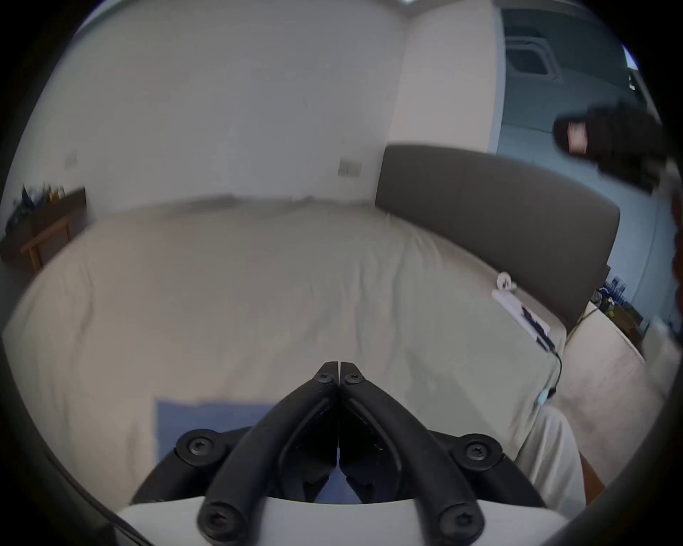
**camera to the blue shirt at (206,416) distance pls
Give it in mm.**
171 mm

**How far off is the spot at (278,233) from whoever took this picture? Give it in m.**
0.718 m

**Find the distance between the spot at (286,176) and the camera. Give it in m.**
1.202 m

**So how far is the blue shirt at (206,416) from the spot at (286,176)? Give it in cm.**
133.1 cm

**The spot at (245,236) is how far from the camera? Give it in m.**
0.645 m

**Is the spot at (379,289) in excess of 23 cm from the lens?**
Yes

